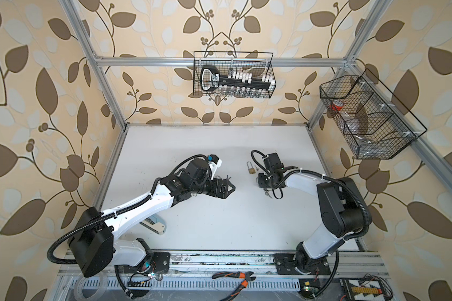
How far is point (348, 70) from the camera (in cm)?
92.0
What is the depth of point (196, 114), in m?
1.21
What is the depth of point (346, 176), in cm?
96.5
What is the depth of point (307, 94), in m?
1.09
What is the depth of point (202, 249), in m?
0.79
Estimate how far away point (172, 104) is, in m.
1.15
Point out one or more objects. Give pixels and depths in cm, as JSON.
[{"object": "red cap item in basket", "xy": [337, 104], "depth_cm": 88.5}]
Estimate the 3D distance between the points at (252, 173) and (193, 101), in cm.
51.6
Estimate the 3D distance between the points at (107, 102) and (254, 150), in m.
0.84
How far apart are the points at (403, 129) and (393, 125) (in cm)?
4.0
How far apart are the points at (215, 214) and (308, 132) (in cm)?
77.4
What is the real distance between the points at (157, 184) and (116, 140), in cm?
79.7
